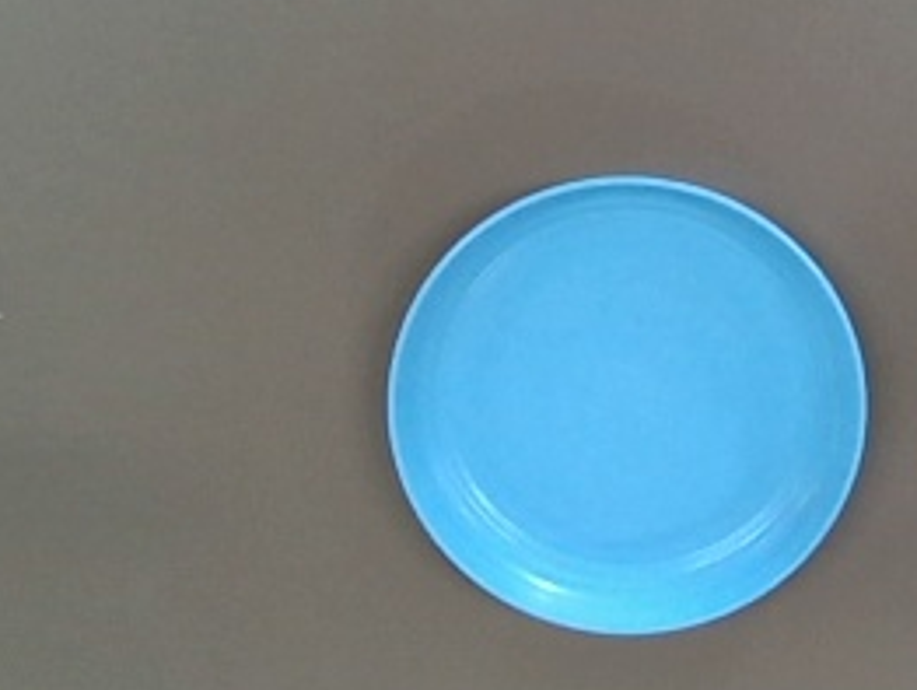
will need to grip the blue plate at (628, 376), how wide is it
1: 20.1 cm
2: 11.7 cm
1

